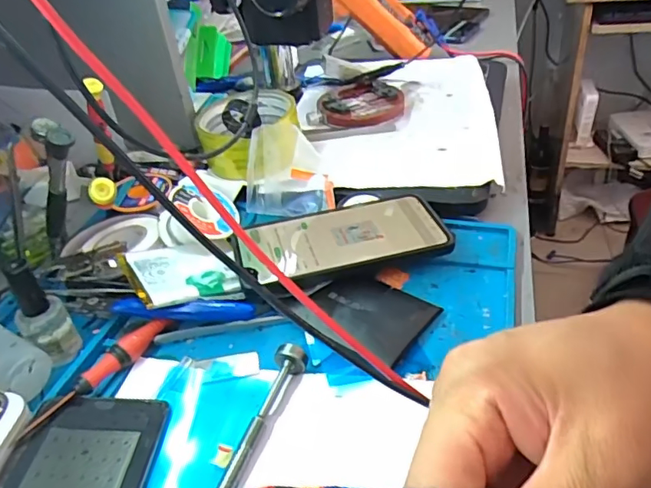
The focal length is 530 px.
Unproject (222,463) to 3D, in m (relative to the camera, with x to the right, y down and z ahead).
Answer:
(-0.053, 0.112, 0.273)

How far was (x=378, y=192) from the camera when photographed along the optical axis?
43.4 cm

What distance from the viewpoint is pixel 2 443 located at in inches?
10.95

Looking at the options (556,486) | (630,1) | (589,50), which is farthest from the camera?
(589,50)

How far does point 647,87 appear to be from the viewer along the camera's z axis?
168.3 cm

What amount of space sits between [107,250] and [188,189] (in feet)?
0.242

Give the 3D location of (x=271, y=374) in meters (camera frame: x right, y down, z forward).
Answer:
(-0.032, 0.078, 0.320)

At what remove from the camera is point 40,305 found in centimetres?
32.5

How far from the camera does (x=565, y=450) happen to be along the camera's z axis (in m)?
0.154

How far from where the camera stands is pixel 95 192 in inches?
13.98

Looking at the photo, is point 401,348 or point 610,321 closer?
point 610,321

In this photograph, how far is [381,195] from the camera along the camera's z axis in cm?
43.2

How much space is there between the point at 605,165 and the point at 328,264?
1.436 meters

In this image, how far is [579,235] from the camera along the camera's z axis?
5.365 ft

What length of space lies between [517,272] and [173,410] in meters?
0.243

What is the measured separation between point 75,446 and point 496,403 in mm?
230

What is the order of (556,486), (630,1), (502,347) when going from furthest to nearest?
(630,1)
(502,347)
(556,486)

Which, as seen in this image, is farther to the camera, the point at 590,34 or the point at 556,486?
the point at 590,34

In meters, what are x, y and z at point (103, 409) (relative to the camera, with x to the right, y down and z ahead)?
(-0.126, 0.094, 0.304)

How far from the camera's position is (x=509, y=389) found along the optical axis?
0.166m

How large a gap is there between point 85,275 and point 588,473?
33.5 centimetres

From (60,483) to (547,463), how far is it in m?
0.237

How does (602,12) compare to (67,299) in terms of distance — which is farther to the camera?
(602,12)
